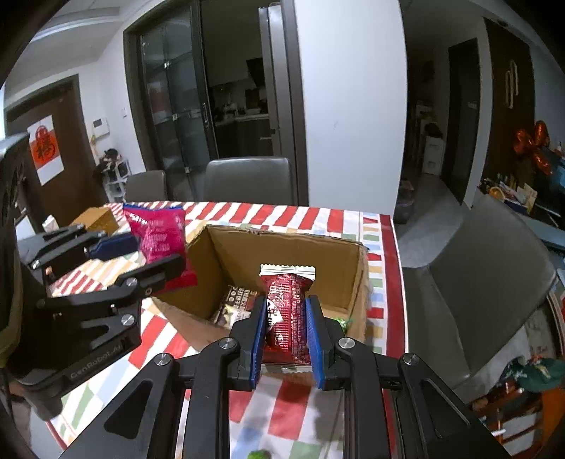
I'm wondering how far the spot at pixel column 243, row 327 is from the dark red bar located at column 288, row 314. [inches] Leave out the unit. 1.1
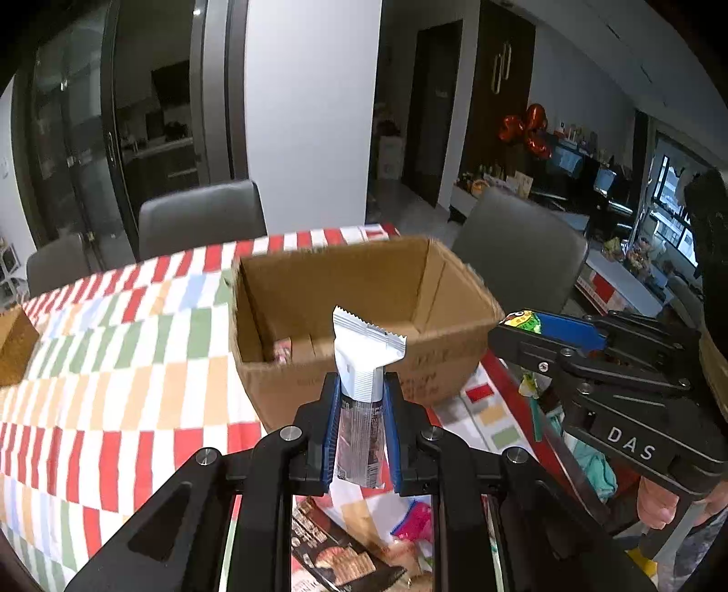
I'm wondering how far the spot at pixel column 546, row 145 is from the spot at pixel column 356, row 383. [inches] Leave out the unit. 110.4
